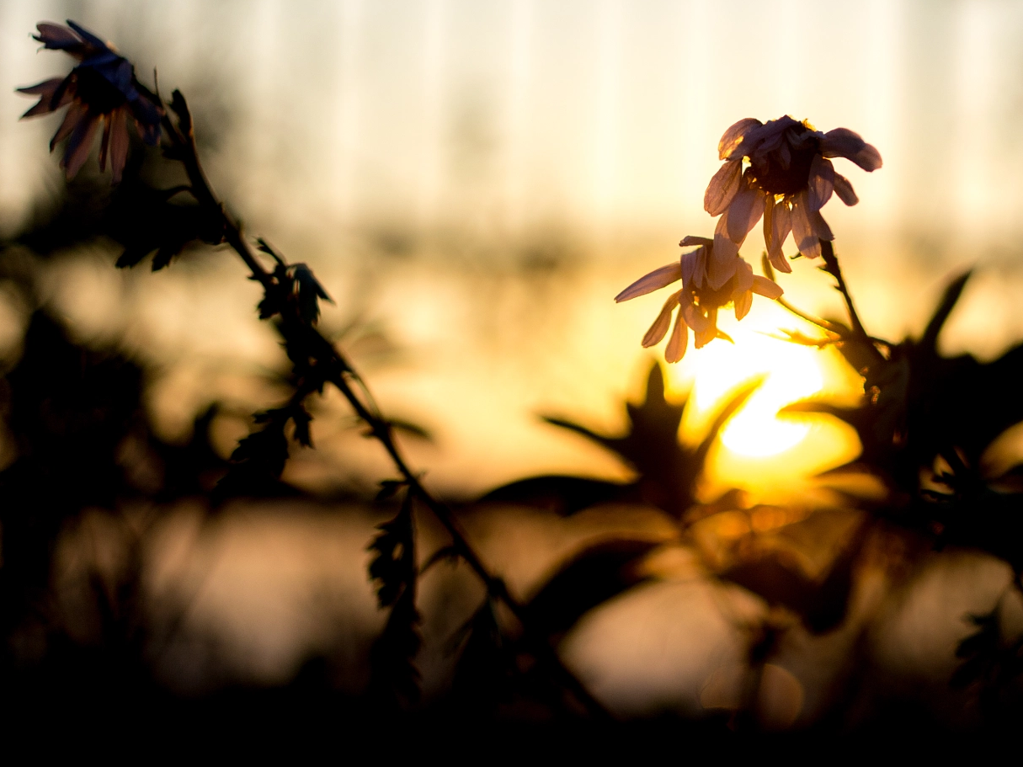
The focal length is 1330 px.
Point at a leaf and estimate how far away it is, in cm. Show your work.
Position in the image: (396, 602)
Opposite edges: (401, 697), (407, 488)
Size in the image = √((407 - 401)² + (697 - 488)²) = 209 px
Actual size ≈ 5.1 cm
Distance = focal length × actual size / size in the image = 1330 × 5.1 / 209 = 32.5 cm
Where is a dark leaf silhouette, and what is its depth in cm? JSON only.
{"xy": [956, 397], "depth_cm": 38.1}
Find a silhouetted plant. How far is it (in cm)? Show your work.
Position in the image: (299, 332)
Opposite edges: (45, 22), (578, 709)
Size in the image = √((578 - 45)² + (709 - 22)²) = 870 px
Actual size ≈ 21.3 cm
Distance = focal length × actual size / size in the image = 1330 × 21.3 / 870 = 32.6 cm
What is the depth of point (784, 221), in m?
0.34
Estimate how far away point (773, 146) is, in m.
0.32
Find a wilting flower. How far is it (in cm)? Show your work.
Position in the image: (781, 183)
Opposite edges: (717, 225), (857, 135)
Size in the image = √((857 - 717)² + (225 - 135)²) = 166 px
Actual size ≈ 4.1 cm
Distance = focal length × actual size / size in the image = 1330 × 4.1 / 166 = 32.8 cm
